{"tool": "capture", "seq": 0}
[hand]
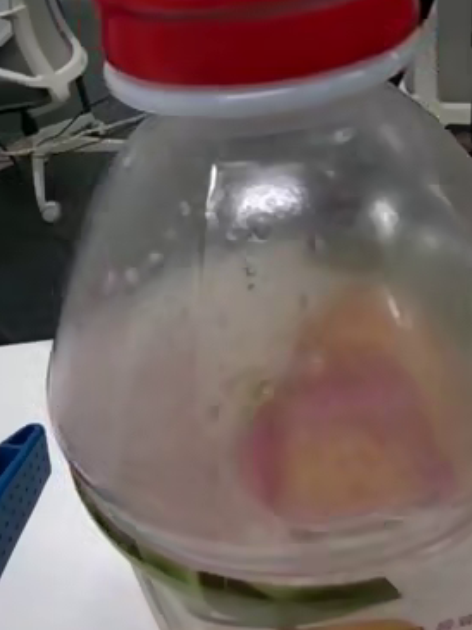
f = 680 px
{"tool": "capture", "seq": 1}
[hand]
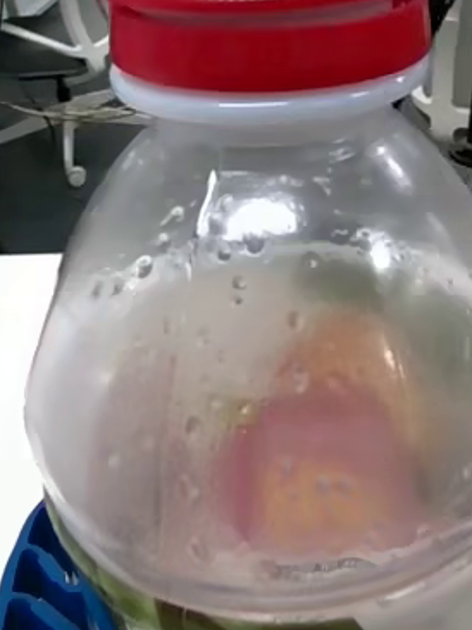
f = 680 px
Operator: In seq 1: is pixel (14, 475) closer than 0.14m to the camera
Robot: no
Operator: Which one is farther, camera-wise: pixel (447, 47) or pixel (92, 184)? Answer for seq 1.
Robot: pixel (92, 184)
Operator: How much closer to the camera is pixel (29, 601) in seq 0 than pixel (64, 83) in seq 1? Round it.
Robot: 2.24m
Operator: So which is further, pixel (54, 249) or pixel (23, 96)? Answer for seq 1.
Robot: pixel (23, 96)
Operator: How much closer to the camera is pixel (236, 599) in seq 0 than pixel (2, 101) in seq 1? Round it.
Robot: 2.67m
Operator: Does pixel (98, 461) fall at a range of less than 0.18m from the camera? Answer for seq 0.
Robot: yes
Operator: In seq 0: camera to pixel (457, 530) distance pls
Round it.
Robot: approx. 0.07m
